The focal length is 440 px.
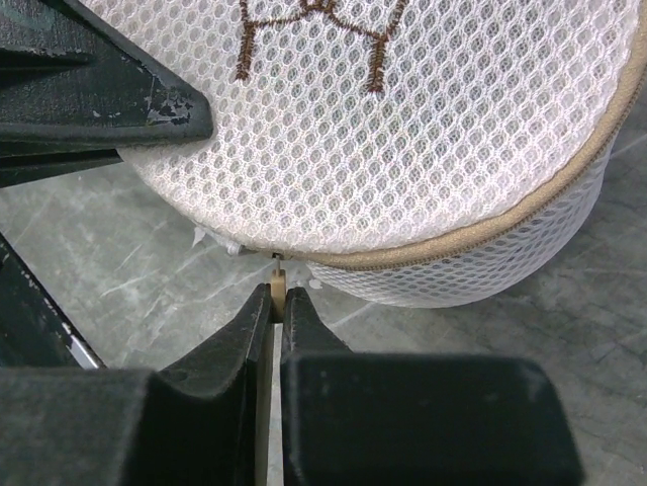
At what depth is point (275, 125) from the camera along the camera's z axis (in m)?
0.122

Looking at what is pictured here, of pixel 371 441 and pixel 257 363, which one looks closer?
pixel 371 441

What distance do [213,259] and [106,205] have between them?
4.18 inches

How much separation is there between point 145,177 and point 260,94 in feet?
0.134

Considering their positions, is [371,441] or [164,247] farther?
[164,247]

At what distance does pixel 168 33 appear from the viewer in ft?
0.414

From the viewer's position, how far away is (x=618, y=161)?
0.215 meters

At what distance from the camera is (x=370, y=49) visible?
119mm

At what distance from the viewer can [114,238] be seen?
30.7cm

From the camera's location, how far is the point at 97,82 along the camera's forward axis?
0.116m

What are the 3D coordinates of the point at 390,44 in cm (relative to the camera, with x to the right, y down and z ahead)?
(1.8, -5.3, 11.7)

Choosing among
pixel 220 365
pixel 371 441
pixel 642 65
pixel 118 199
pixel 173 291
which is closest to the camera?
pixel 371 441

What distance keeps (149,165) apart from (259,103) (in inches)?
1.44

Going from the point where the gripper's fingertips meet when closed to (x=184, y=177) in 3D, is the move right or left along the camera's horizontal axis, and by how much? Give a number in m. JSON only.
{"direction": "left", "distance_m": 0.026}

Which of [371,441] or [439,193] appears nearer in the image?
[371,441]

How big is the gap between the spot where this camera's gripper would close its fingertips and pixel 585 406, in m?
0.150

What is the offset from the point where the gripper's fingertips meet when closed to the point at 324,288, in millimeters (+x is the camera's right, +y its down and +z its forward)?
(14, 7, 101)

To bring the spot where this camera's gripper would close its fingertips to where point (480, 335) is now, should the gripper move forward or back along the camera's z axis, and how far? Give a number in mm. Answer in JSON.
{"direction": "forward", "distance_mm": 70}

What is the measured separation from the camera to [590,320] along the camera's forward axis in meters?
0.206

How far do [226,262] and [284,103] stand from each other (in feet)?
0.548

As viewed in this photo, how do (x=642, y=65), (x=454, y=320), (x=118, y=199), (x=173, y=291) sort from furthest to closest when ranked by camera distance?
(x=118, y=199) → (x=173, y=291) → (x=454, y=320) → (x=642, y=65)

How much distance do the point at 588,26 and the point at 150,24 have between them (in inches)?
4.66

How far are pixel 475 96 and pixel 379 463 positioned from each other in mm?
105

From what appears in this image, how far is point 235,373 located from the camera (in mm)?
74

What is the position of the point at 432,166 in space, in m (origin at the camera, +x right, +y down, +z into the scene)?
(0.028, -0.020, 0.116)

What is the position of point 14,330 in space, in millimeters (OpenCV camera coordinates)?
(-236, 67, 320)

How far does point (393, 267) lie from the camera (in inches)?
4.72
